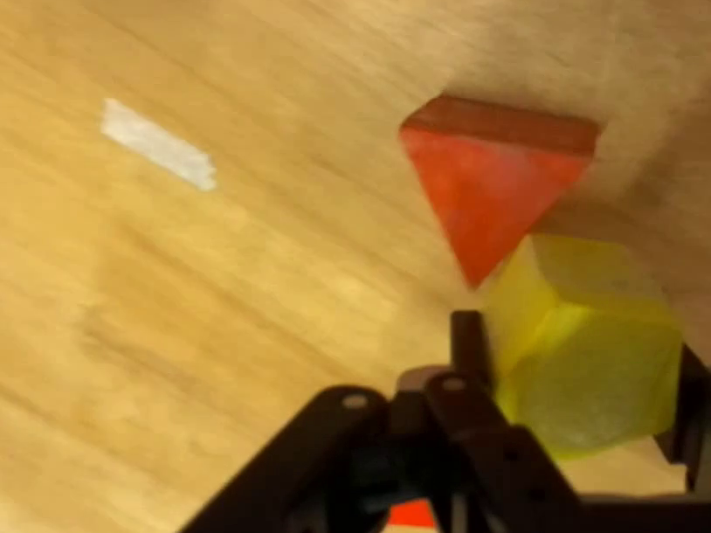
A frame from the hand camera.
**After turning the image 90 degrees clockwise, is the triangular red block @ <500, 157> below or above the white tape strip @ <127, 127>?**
Below

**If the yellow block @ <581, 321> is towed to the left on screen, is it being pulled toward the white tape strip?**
Yes

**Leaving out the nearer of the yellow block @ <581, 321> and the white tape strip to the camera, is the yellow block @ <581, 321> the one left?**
No

